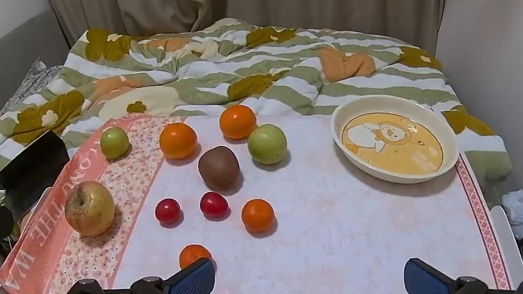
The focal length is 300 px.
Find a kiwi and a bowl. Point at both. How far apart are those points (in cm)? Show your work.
Kiwi: pixel (219, 168), depth ≈ 36.6 cm
Bowl: pixel (394, 142), depth ≈ 45.0 cm
Offset in the image plane ≈ 25.2 cm
Depth offset = 45.0 - 36.6 = 8.4 cm
Total distance = √(offset in the image plane² + depth offset²) = √(25.2² + 8.4²) = 26.6 cm
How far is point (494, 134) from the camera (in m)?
0.628
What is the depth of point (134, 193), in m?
0.377
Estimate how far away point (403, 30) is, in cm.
139.2
